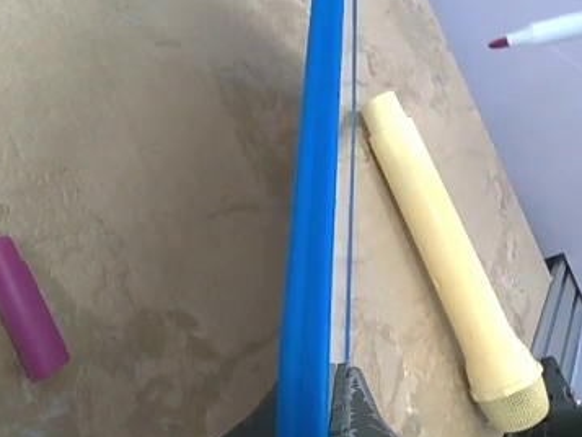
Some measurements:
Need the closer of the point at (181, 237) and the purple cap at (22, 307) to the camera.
The purple cap at (22, 307).

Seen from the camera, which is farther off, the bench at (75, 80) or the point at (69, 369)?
The bench at (75, 80).

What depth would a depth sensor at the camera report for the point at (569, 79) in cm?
62.3 centimetres.

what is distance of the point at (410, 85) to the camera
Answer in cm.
51.1 centimetres.

